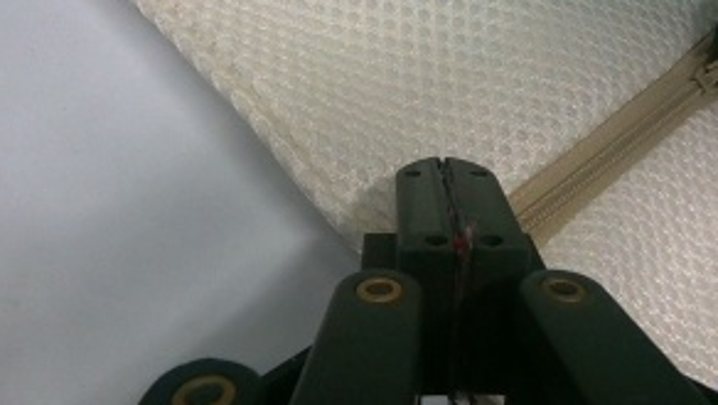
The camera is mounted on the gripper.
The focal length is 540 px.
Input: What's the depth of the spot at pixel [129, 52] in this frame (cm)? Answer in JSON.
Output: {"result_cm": 12.5}
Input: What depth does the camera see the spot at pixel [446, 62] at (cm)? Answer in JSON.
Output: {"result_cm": 13.1}
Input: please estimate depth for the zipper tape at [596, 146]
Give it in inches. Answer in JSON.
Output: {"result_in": 4.6}
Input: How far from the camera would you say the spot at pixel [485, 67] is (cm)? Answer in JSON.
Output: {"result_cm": 13.2}
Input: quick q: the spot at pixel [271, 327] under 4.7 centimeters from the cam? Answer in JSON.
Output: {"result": false}
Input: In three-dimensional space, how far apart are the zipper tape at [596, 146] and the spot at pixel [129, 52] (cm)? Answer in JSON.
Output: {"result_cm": 10.8}
